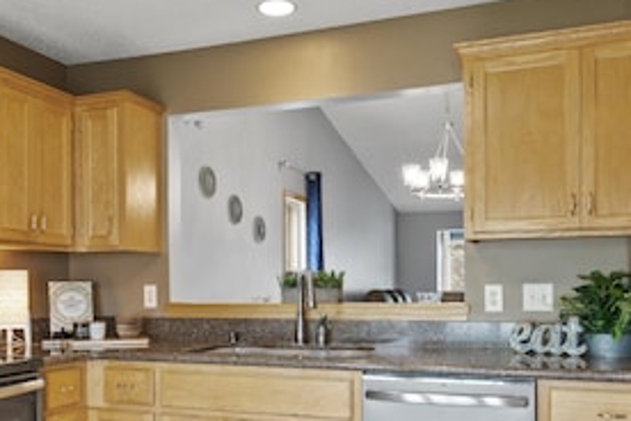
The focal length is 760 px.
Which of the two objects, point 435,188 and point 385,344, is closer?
point 385,344

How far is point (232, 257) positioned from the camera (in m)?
6.02

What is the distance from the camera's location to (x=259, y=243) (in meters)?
6.51

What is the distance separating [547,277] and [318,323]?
1056 millimetres

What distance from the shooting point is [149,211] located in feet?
12.5

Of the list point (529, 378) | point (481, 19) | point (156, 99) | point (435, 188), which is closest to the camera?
point (529, 378)

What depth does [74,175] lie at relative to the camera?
372cm

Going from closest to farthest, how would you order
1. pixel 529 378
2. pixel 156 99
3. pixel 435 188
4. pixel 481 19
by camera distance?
1. pixel 529 378
2. pixel 481 19
3. pixel 156 99
4. pixel 435 188

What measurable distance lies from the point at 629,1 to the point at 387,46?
3.29 ft

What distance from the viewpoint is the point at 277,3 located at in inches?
131

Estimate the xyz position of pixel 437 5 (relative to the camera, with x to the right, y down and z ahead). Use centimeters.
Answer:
(52, -86, 339)

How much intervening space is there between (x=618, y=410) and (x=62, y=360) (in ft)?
7.02

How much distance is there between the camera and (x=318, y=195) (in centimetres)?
747

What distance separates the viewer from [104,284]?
4.01 m

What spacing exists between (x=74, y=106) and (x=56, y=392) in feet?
4.70

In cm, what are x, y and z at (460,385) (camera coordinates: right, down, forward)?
(50, 61, 260)

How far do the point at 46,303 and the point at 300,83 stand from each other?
1709 millimetres

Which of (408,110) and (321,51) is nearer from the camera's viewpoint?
(321,51)

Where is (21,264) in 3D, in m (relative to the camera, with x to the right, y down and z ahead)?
(-1.46, 0.27, 3.75)

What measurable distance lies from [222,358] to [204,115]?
1.39 metres

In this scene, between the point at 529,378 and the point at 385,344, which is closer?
the point at 529,378

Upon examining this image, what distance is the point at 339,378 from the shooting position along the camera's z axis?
2817 millimetres

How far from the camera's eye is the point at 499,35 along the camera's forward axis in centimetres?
333
